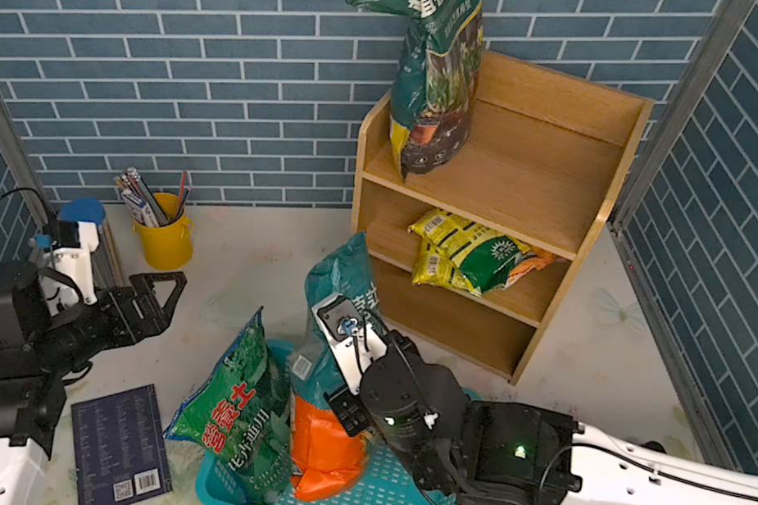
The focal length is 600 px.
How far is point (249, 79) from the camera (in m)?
1.029
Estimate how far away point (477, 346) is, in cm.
102.2
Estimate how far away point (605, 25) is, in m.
0.966
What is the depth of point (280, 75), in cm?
101.6
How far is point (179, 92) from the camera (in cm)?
105.2
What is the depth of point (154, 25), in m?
0.955
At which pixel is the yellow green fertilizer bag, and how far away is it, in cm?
(447, 249), 89.1 cm
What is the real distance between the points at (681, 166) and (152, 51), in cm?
94.5
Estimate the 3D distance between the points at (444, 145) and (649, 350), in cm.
57.0
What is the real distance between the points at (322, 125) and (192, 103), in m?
0.236
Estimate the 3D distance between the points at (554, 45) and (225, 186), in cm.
64.9
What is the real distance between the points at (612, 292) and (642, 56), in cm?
41.3
